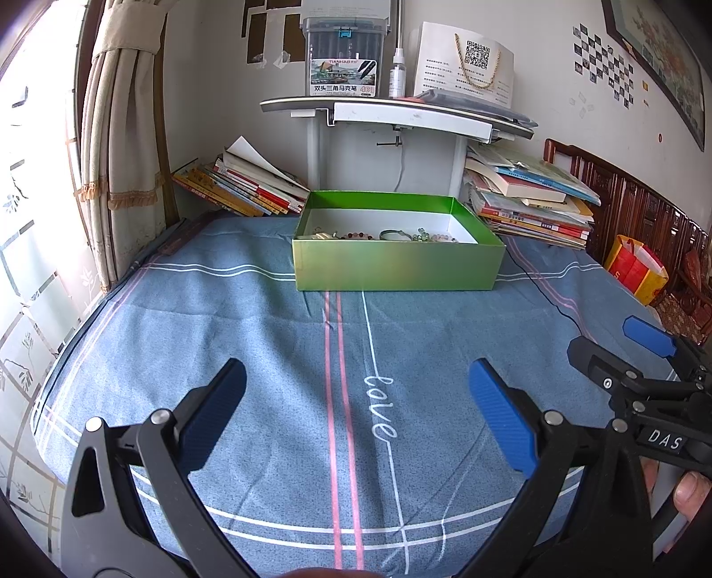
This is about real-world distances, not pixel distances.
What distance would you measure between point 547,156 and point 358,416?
2.838 ft

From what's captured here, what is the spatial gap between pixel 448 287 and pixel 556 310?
7.13 inches

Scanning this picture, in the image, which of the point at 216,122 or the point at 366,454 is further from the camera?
the point at 216,122

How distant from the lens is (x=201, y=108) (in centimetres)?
50.7

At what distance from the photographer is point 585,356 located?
10.7cm

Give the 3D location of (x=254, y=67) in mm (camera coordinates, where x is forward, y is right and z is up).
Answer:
(475, -245, 520)

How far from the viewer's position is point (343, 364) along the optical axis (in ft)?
0.84

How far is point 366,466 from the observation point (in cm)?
17.2

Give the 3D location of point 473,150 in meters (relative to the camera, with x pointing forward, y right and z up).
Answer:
(0.532, 0.268, 0.301)

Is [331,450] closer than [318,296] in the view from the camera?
Yes

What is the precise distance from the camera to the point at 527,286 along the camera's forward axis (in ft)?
1.24

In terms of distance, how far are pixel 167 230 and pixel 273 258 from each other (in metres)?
0.26

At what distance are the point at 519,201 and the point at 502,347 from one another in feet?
1.15

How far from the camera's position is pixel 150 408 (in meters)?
0.18

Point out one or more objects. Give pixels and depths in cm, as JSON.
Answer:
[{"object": "green box", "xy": [395, 264], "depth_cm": 33.1}, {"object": "small white desk", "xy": [400, 113], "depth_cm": 33.6}]

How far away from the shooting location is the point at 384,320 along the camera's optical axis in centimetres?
31.2

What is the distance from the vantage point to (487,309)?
1.087 feet

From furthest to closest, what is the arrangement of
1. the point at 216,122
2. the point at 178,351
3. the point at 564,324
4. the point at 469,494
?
the point at 216,122, the point at 564,324, the point at 178,351, the point at 469,494
